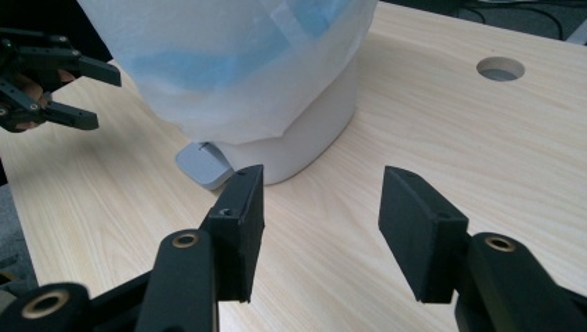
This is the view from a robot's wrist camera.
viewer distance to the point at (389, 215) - 3.8 inches
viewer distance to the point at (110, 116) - 17.4 inches
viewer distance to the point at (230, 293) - 3.1 inches
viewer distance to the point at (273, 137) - 9.9 inches
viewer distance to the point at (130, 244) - 11.7 inches
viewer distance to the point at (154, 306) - 2.0 inches
